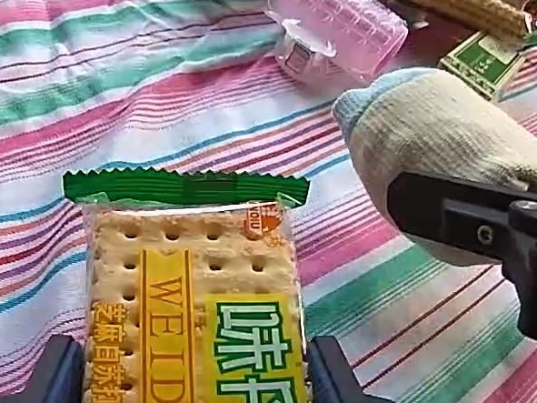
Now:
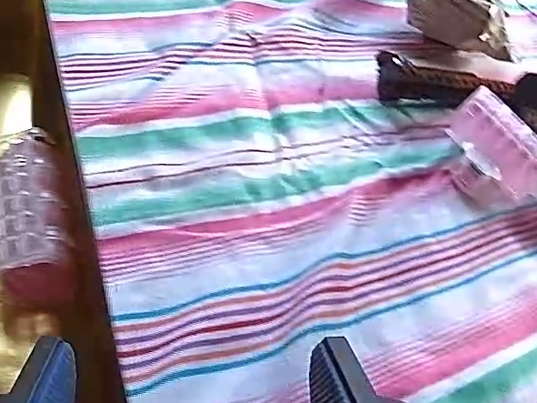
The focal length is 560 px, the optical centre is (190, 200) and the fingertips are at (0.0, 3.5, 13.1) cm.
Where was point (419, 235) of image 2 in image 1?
[230, 133]
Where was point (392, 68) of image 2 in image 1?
out of view
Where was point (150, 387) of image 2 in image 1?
out of view
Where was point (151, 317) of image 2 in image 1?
out of view
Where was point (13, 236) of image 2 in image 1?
out of view
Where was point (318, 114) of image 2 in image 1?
[109, 16]
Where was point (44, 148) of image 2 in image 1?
out of view
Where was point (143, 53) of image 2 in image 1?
out of view
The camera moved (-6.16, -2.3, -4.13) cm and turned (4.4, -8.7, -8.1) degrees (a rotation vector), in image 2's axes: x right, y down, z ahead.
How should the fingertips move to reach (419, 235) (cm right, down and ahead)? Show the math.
In image 1: (230, 133)
Lens distortion: too large to triangulate
Estimated depth ≈ 26.3 cm
Right of the camera ≈ 11.5 cm
Down from the camera ≈ 1.8 cm
Offset = (right, down, depth) - fingertips = (11.5, 1.8, 26.3) - (0.0, 3.5, 13.1) = (11.5, -1.7, 13.2) cm
Between the fingers? no
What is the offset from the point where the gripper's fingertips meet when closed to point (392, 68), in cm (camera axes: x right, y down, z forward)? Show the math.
In image 1: out of view, so can't triangulate
Estimated depth ≈ 31.9 cm
Right of the camera ≈ 12.4 cm
Down from the camera ≈ -8.0 cm
Offset = (right, down, depth) - fingertips = (12.4, -8.0, 31.9) - (0.0, 3.5, 13.1) = (12.4, -11.5, 18.8) cm
Between the fingers? no
